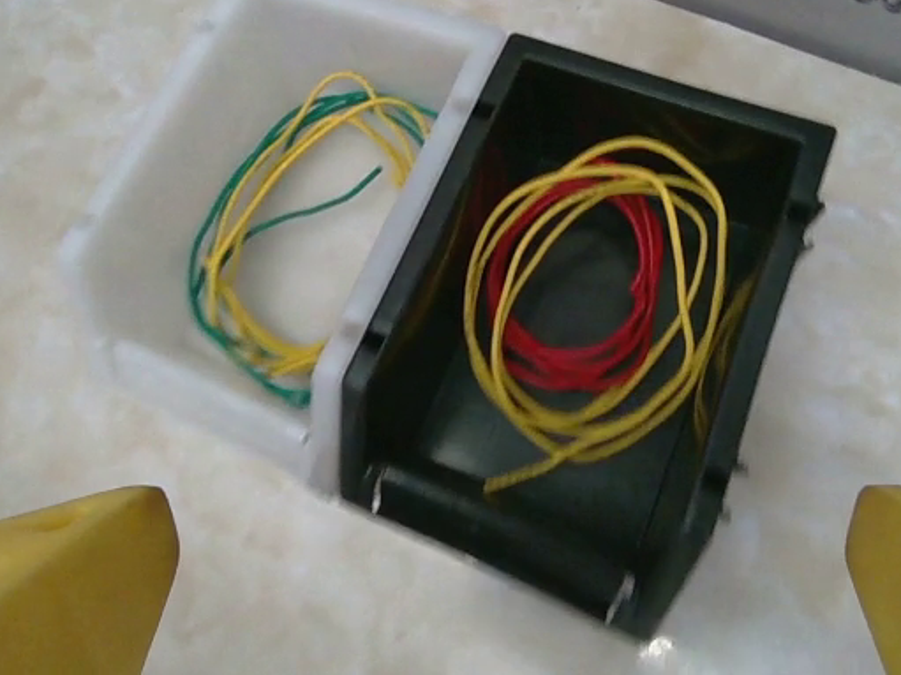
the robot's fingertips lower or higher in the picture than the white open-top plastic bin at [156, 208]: lower
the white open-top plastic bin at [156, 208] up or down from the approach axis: down
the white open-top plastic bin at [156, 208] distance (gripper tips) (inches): 9.2
